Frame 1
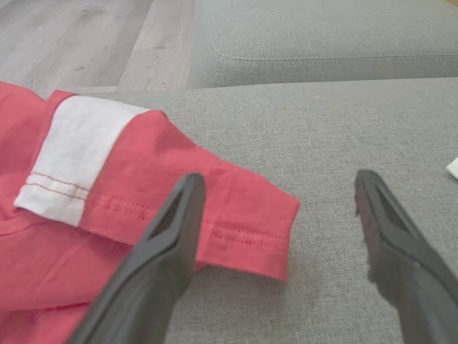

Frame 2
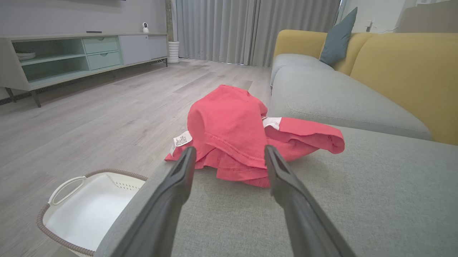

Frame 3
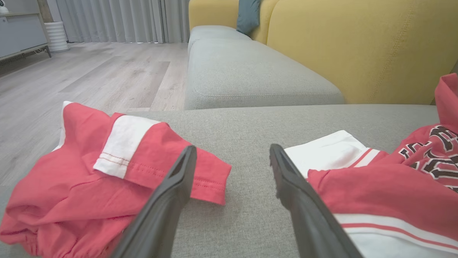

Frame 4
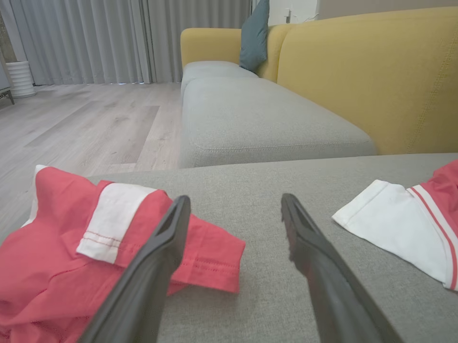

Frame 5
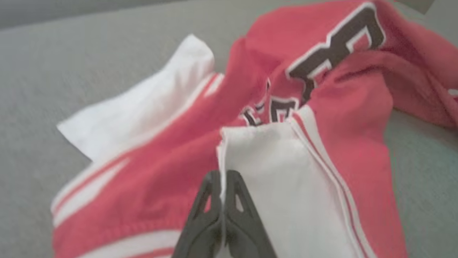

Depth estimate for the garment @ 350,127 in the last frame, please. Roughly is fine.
16 centimetres
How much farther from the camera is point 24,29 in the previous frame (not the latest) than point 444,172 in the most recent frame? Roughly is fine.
272 centimetres
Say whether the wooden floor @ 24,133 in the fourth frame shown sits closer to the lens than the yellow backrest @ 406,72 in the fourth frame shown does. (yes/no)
no
